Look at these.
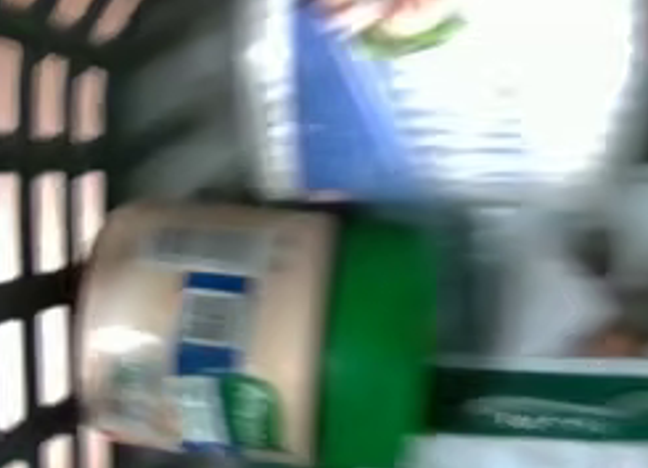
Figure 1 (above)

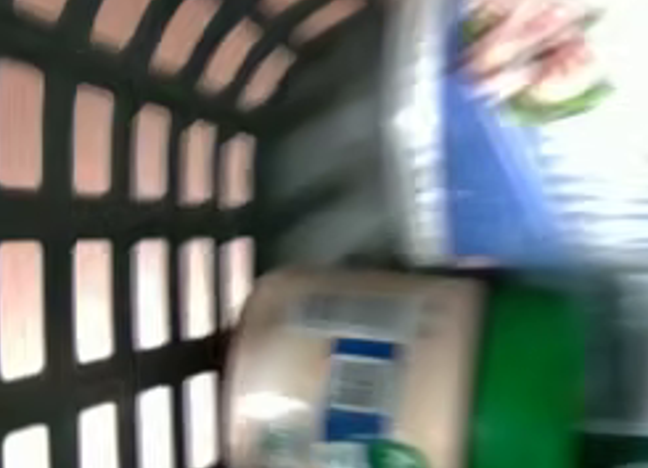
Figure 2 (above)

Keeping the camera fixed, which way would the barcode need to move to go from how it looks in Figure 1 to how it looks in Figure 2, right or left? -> Right.
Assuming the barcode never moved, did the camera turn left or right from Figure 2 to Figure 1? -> Right.
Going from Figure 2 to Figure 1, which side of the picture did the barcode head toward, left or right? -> Left.
